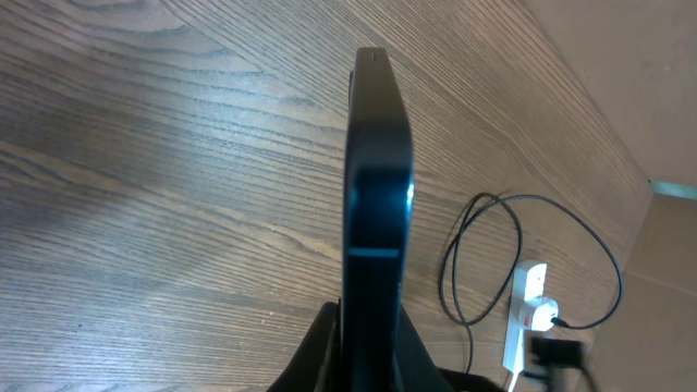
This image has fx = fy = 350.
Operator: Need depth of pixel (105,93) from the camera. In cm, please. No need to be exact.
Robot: 24 cm
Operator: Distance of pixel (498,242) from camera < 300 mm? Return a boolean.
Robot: false
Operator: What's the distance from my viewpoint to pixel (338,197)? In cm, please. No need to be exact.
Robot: 37 cm
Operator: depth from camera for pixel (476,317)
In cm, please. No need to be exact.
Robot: 56 cm
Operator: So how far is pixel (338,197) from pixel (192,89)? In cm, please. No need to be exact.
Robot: 17 cm
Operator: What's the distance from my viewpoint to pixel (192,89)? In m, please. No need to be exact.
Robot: 0.27 m
